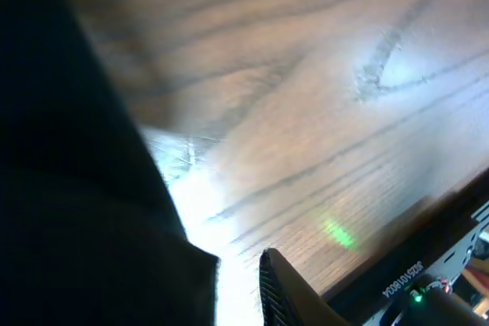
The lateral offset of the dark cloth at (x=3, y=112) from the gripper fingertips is 5.7 centimetres left.
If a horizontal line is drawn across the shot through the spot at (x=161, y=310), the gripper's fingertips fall above it.
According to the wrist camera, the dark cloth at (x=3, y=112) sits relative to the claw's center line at 4.7 centimetres up.
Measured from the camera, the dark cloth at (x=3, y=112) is 7.9 centimetres away.
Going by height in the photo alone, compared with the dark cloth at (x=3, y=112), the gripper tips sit lower.
